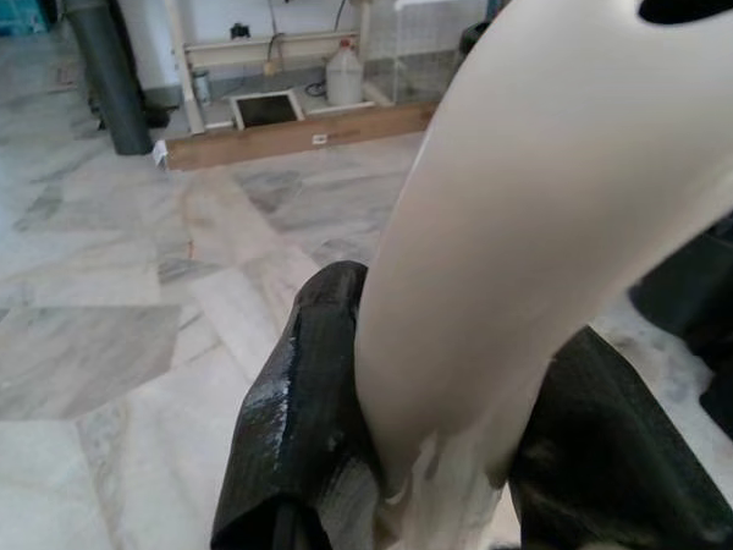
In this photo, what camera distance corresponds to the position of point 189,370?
38.90 inches

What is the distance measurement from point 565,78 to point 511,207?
19 millimetres

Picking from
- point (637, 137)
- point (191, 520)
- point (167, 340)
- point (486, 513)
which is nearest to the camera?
point (637, 137)

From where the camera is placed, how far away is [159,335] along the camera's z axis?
3.477ft

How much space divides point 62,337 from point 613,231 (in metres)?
1.21

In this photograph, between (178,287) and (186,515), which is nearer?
(186,515)

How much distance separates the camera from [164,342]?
41.14 inches

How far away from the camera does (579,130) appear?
6.6 cm

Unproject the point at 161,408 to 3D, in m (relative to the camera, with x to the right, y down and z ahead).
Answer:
(-0.386, 0.252, 0.923)

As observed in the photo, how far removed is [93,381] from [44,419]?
0.10 metres

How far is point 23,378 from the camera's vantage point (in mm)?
970

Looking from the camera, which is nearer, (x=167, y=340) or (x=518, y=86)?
(x=518, y=86)

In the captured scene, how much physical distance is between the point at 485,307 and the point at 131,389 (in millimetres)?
1016

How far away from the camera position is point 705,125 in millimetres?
61

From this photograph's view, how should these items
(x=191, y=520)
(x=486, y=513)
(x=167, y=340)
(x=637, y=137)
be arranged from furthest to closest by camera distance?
1. (x=167, y=340)
2. (x=191, y=520)
3. (x=486, y=513)
4. (x=637, y=137)

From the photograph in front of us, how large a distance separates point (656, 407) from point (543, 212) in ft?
0.16

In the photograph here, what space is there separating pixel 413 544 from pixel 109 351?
109.5 cm

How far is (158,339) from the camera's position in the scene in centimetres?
105.1

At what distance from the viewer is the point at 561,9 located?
0.07 meters

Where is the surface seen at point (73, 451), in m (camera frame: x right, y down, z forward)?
(-0.515, 0.311, 0.860)

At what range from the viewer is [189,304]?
1133 millimetres

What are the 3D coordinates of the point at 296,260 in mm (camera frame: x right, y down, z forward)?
(-180, -37, 1263)

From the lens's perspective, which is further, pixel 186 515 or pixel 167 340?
pixel 167 340
